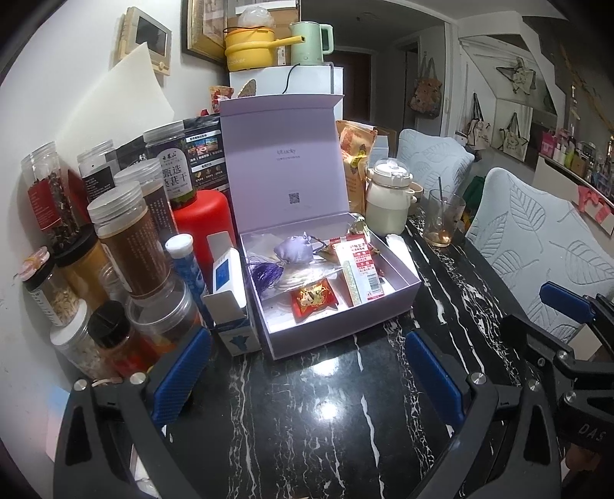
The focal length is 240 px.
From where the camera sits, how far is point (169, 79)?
0.440 m

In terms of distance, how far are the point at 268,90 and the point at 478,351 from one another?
1129 millimetres

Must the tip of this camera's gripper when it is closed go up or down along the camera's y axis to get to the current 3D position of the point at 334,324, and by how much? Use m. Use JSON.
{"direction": "down", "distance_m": 0.045}

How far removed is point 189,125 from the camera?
0.317 metres

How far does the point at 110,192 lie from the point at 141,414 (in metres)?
0.209

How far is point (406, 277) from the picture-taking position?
0.335 m

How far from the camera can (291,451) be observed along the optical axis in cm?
18.7

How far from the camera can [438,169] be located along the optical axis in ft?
2.215

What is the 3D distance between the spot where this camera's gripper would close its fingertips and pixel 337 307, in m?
0.223

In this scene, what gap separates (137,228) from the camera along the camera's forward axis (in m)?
0.167

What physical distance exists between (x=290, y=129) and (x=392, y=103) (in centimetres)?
331.0

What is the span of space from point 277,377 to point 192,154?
0.362m

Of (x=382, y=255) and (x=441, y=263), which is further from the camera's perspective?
(x=441, y=263)

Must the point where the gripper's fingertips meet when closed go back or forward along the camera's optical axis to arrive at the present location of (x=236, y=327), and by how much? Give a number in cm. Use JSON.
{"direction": "forward", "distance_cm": 11.9}

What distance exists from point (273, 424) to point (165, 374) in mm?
201

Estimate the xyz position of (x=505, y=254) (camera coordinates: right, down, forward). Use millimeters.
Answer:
(479, -12, 414)

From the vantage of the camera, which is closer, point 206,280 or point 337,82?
point 206,280

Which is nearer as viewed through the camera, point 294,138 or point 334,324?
point 334,324

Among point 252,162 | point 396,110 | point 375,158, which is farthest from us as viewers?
point 396,110

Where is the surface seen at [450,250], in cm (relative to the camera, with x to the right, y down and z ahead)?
(32.6, -2.1, 46.0)

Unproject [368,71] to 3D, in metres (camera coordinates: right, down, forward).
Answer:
(1.021, -3.029, 2.803)

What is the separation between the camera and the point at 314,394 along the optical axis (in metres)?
0.243

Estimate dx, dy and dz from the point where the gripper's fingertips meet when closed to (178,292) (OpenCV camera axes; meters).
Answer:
(-0.135, 0.000, 0.093)

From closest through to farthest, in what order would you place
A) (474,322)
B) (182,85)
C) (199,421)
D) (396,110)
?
1. (199,421)
2. (474,322)
3. (182,85)
4. (396,110)

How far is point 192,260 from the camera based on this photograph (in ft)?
0.811

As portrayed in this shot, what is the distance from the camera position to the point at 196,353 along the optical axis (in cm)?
9.3

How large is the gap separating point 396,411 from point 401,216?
1.205 ft
